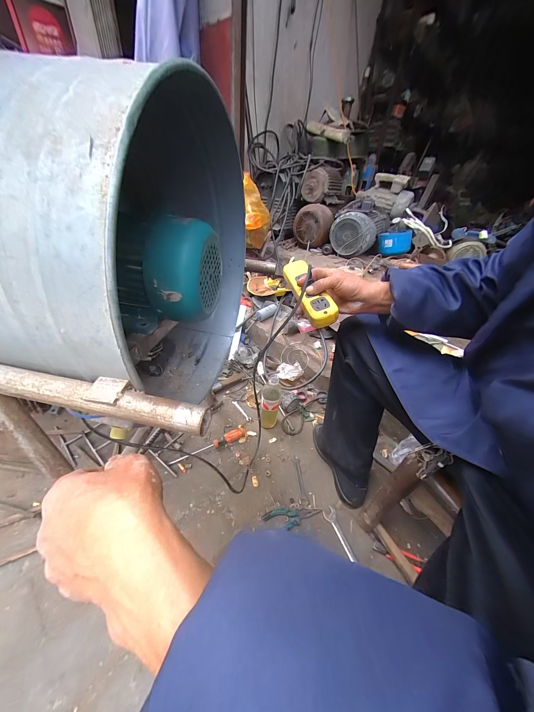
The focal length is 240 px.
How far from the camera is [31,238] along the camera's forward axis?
0.159 meters

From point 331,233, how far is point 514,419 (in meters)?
1.513

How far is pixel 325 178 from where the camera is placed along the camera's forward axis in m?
1.517

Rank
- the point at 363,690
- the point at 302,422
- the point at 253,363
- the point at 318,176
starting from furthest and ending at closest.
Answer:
the point at 318,176, the point at 253,363, the point at 302,422, the point at 363,690

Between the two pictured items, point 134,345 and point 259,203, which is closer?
point 134,345

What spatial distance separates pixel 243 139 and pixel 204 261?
161.9cm

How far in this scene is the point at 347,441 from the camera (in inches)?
24.79

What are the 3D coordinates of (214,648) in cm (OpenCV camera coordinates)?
(-2.2, 12.0, 9.8)

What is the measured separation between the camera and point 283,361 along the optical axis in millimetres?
1117

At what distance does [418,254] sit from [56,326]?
1.711 m

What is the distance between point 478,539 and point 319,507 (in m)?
0.481

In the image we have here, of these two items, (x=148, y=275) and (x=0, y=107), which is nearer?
(x=0, y=107)

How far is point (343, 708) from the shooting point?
85 millimetres

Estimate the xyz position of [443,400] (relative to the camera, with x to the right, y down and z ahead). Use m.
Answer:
(0.311, 0.078, 0.421)

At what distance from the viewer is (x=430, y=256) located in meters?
1.431

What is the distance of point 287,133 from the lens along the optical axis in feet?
5.943

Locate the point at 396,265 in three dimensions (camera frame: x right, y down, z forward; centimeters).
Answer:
(73.9, -51.9, 136.6)

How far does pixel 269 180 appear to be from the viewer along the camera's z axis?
1600 millimetres

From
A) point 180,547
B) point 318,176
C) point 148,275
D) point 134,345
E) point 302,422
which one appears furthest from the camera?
point 318,176

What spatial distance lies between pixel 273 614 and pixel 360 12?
2.816m

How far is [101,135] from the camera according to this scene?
152 mm

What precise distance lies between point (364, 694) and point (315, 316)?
417 millimetres

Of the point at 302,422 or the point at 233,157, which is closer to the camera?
the point at 233,157
